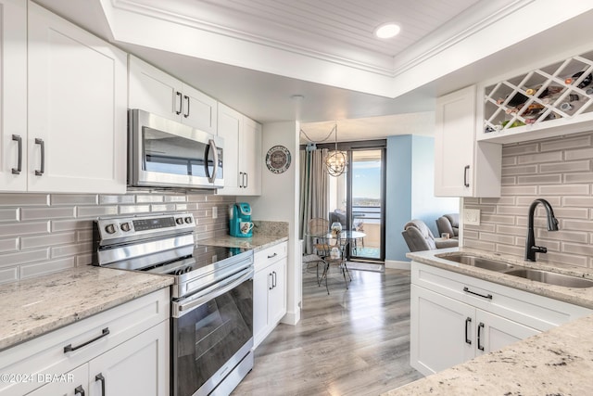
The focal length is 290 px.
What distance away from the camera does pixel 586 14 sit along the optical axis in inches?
49.6

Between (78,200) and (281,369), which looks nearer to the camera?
(78,200)

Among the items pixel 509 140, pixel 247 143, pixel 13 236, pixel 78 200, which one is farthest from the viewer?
pixel 247 143

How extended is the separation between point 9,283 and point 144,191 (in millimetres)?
843

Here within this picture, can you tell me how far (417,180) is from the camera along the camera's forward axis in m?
5.21

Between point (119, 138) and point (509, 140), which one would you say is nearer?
point (119, 138)

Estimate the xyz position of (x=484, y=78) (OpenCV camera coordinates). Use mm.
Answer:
(1275, -812, 1940)

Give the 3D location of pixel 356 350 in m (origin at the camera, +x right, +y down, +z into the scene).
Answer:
(0.52, 1.32, 2.48)

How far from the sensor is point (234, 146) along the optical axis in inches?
104

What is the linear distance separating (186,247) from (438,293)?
1.82m

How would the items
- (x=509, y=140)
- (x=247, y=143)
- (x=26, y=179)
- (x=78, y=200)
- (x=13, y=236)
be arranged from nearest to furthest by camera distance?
(x=26, y=179), (x=13, y=236), (x=78, y=200), (x=509, y=140), (x=247, y=143)

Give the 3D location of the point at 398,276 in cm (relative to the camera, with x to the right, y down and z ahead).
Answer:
(168, 130, 470)

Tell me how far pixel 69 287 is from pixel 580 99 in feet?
8.98

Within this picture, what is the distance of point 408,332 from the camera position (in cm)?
279

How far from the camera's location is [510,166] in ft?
6.73

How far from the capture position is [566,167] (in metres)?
1.76

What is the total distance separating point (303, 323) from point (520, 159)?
2.41 meters

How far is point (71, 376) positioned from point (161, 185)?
1.00 meters

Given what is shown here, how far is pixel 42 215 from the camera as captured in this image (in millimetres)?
1435

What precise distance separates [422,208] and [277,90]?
4165mm

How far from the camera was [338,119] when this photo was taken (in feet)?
9.77

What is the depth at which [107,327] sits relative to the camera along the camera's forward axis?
1135 millimetres
